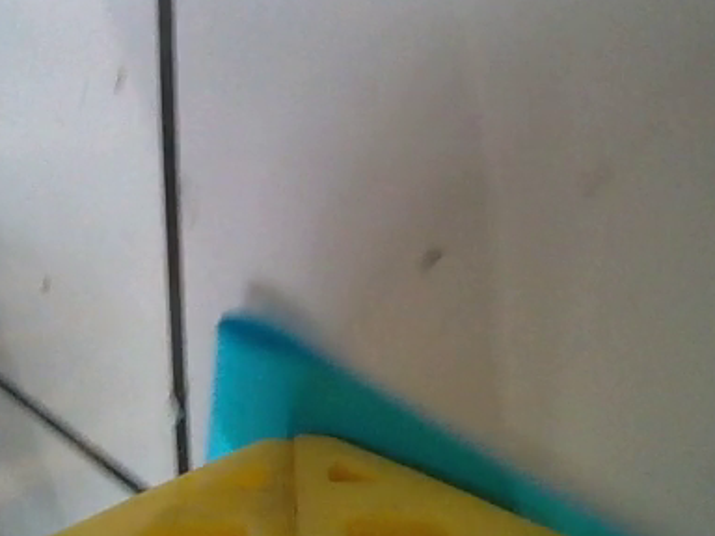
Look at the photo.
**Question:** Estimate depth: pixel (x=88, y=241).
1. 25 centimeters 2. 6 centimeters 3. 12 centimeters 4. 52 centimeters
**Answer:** 3. 12 centimeters

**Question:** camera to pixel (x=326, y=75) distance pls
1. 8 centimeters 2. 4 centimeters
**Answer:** 1. 8 centimeters

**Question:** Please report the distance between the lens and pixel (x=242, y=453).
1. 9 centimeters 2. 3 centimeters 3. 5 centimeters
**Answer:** 1. 9 centimeters

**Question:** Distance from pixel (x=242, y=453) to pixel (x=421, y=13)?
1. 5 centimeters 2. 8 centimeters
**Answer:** 1. 5 centimeters

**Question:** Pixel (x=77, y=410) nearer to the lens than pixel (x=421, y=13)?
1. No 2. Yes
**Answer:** 1. No

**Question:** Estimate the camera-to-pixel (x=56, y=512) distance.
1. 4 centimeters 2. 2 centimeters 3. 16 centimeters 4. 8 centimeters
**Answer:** 3. 16 centimeters

